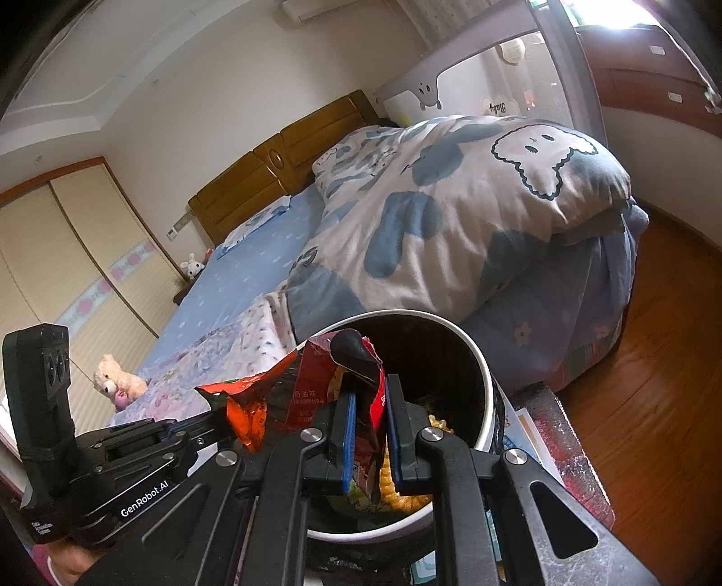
**Which is the more distant of the surface at (x=201, y=377) and the surface at (x=367, y=281)?**
surface at (x=201, y=377)

**The surface at (x=331, y=149) vs the surface at (x=527, y=161): how much deeper into the scene is the first in millimetres? Digits only.**
1552

**I'd like the distance from the camera to the surface at (x=514, y=492). [millimetres] Digits only.**
50

**i need the depth for the surface at (x=361, y=359)
[millimetres] Digits only.**
104

**please estimate depth for the surface at (x=407, y=113)
[millimetres] Digits only.**
1386

**Distance, the surface at (x=514, y=492) to the surface at (x=527, y=161) in millimetres? Digits only.**
372

